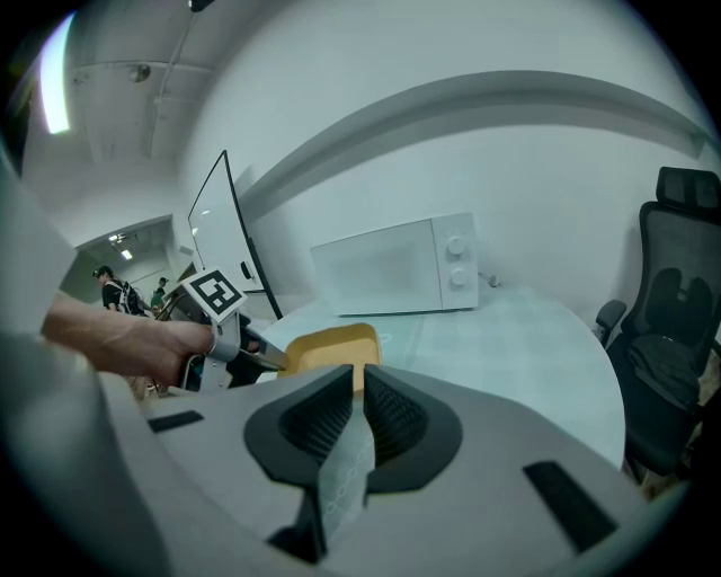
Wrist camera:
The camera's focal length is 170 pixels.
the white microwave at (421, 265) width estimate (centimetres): 23
